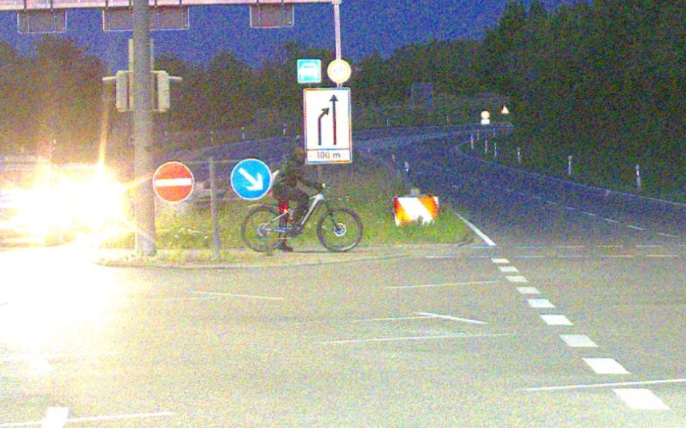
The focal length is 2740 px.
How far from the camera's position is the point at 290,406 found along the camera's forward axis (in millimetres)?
17325

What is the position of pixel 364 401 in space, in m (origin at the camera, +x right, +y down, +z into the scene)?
(0.14, 1.21, 17.78)

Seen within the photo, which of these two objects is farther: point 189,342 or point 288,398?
point 189,342

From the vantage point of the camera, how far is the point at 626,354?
2219cm

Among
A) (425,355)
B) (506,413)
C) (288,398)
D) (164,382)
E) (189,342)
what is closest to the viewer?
(506,413)

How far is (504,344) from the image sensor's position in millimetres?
23336

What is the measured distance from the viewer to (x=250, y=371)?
66.3 feet

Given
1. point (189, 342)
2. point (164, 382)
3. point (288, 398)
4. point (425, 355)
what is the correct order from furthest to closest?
1. point (189, 342)
2. point (425, 355)
3. point (164, 382)
4. point (288, 398)

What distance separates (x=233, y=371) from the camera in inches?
795

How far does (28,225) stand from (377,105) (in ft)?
81.5

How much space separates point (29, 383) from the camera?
1939 centimetres

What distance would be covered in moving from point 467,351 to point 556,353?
0.72 m

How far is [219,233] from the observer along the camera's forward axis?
47.3 meters

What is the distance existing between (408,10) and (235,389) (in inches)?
2156

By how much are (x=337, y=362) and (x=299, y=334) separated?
3.58 m

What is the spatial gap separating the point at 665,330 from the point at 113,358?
5.73m

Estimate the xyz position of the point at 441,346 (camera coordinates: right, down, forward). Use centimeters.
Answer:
(83, 111, 2285)

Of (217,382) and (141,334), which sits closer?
(217,382)

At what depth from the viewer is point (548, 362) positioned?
69.2ft

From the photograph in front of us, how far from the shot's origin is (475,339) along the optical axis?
943 inches

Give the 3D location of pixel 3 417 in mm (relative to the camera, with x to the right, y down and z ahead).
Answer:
(-2043, 1215, 16555)

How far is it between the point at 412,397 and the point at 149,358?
4231 mm
